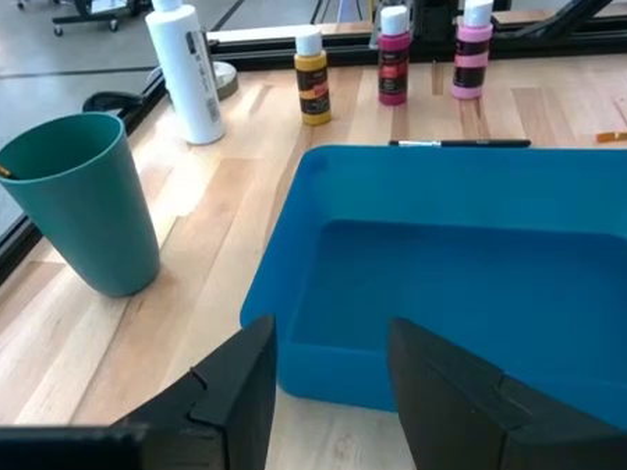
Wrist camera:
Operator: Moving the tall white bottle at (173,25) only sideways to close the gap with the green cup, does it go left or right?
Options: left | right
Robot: left
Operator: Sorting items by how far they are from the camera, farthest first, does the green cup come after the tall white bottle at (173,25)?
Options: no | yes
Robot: yes
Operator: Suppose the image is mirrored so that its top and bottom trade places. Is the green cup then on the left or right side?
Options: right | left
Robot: left
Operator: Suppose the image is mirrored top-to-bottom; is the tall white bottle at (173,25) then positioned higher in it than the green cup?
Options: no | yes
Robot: no
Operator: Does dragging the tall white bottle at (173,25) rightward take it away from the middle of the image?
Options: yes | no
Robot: no
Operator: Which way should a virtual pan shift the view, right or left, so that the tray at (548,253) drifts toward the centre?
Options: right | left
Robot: right
